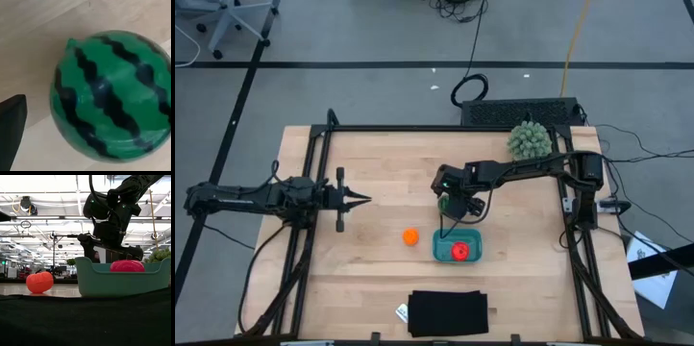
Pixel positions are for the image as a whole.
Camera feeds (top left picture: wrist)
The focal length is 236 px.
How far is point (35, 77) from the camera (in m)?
0.130
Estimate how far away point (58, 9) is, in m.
0.128
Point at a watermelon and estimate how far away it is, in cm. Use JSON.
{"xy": [115, 95], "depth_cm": 8.7}
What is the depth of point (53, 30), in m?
0.129
